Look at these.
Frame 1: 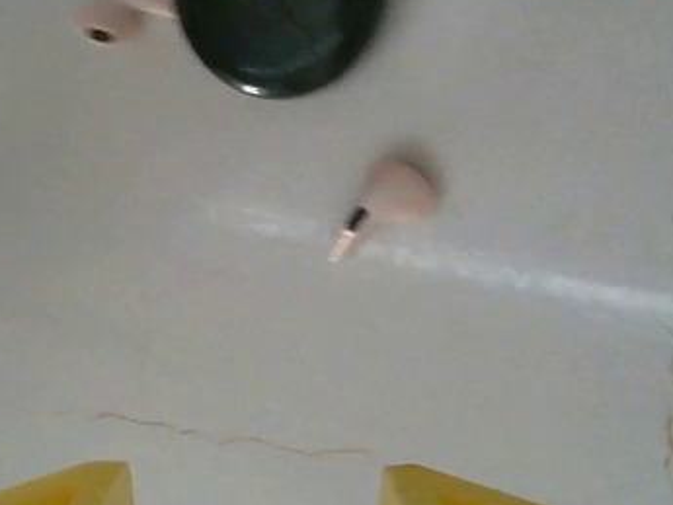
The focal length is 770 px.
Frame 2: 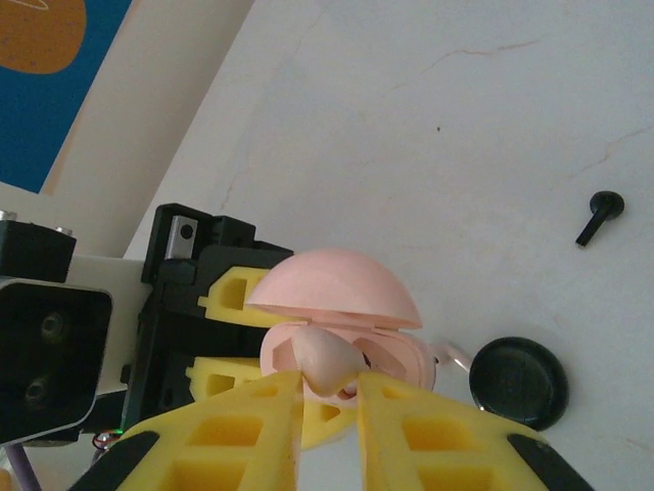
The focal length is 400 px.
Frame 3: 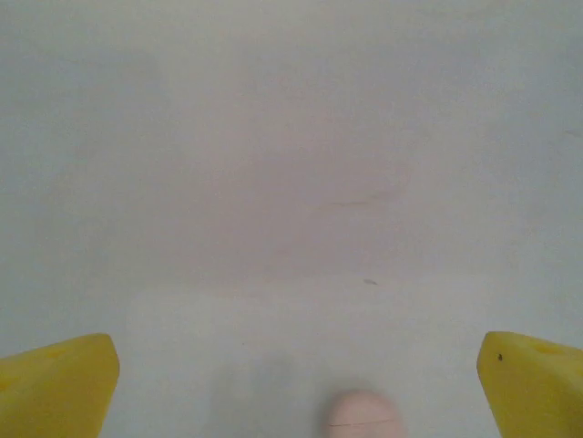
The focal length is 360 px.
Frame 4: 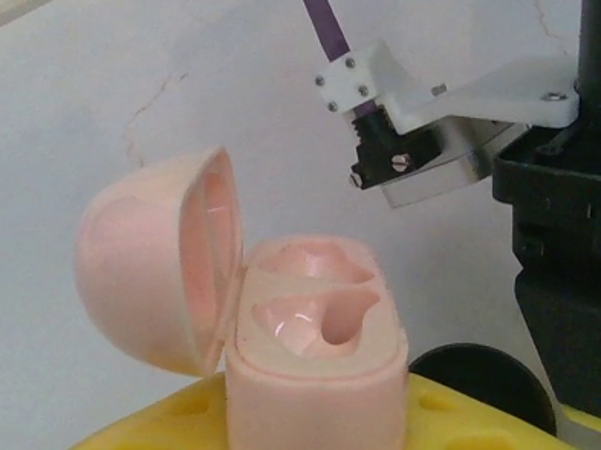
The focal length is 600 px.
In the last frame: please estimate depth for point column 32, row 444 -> Approximately 218 millimeters.
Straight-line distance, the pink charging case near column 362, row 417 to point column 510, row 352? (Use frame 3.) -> Approximately 162 millimeters.
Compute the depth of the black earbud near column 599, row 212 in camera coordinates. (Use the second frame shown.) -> Approximately 215 millimeters.
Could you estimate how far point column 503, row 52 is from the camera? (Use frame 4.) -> Approximately 354 millimeters.
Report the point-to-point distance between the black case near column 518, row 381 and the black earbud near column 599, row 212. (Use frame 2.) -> Approximately 101 millimeters.
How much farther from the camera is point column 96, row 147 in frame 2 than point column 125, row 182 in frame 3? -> 319 millimeters.
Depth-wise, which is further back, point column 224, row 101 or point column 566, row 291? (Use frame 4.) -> Point column 224, row 101.
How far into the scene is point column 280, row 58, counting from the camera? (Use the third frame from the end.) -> Approximately 503 millimeters.
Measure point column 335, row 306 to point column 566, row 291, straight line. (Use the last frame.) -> Approximately 87 millimeters.
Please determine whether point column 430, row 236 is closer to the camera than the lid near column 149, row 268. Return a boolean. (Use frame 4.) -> False
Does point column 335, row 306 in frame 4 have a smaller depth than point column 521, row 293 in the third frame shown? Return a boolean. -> True
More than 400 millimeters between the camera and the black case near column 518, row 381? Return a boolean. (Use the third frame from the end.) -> False
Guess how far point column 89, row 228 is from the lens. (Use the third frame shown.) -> Approximately 279 millimeters.
